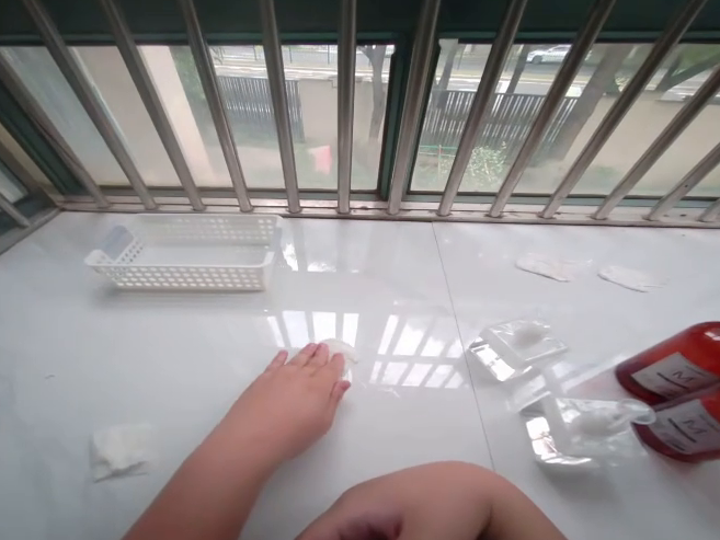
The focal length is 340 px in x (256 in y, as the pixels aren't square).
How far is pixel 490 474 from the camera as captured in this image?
0.238m

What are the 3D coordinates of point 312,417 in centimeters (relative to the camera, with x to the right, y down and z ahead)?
(-4.3, 17.1, 27.7)

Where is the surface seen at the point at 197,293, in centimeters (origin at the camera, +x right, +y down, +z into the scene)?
(-25.0, 4.8, 49.8)

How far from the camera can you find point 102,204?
683mm

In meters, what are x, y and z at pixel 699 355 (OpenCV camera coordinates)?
(0.321, 0.110, 0.336)

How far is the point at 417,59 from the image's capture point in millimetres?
496

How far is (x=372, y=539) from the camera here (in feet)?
0.643

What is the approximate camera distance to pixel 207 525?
0.202 meters

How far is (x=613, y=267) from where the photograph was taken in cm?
60.2

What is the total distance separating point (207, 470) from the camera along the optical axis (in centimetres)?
22.1

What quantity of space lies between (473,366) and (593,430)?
14.0 centimetres

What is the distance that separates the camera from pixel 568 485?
30.9 centimetres

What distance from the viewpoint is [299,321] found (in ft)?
3.435

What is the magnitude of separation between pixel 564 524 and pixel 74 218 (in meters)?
0.964
